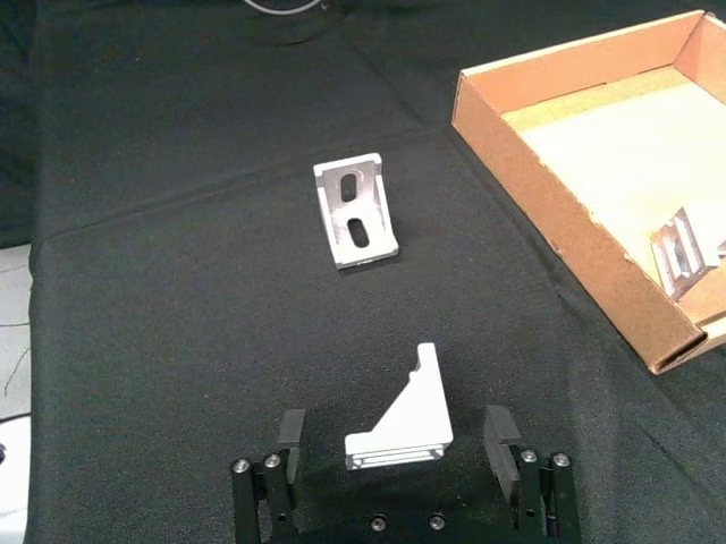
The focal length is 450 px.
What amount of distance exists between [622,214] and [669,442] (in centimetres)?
13.3

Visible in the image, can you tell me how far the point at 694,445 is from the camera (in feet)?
0.64

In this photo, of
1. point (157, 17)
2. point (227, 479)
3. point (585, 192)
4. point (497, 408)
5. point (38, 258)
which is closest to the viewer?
point (497, 408)

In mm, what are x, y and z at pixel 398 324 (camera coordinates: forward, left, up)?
(226, -18, -26)

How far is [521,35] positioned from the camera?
376 mm

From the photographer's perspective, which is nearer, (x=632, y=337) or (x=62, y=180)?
(x=632, y=337)

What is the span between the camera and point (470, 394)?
206 millimetres

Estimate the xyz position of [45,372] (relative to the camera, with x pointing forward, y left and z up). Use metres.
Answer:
(0.212, 0.151, -0.048)

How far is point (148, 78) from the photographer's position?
33.8cm

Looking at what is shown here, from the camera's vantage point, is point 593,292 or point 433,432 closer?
point 433,432

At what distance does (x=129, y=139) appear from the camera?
0.30m

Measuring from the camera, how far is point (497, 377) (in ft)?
0.69

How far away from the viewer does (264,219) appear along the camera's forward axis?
0.26 meters

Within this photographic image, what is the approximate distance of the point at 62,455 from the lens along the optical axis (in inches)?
7.51

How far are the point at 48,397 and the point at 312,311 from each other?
0.13 metres

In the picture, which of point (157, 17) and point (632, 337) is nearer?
point (632, 337)

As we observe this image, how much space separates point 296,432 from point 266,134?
0.22 metres

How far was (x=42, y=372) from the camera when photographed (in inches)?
8.35

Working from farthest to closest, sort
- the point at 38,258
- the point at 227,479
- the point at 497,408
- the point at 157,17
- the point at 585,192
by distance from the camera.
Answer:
1. the point at 157,17
2. the point at 585,192
3. the point at 38,258
4. the point at 227,479
5. the point at 497,408

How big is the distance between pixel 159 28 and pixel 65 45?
0.246 ft

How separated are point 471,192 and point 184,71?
240 millimetres

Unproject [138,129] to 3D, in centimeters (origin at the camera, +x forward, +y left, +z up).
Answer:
(30.5, 15.4, 9.9)
